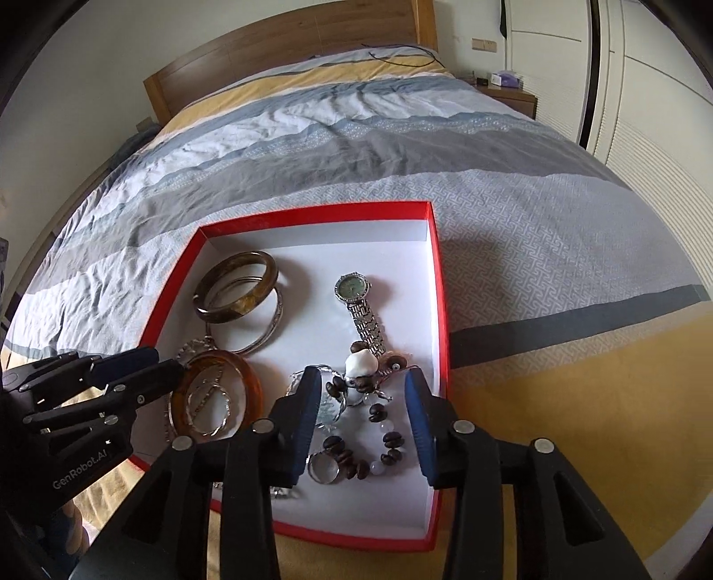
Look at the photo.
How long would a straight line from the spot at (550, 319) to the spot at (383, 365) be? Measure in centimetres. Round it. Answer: 11cm
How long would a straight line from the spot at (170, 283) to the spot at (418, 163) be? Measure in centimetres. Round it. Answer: 27cm
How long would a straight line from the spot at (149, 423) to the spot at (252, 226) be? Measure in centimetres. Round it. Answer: 18cm
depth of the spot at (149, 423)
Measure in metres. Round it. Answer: 0.14m
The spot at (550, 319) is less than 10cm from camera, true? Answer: No
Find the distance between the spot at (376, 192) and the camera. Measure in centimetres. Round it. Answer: 25cm
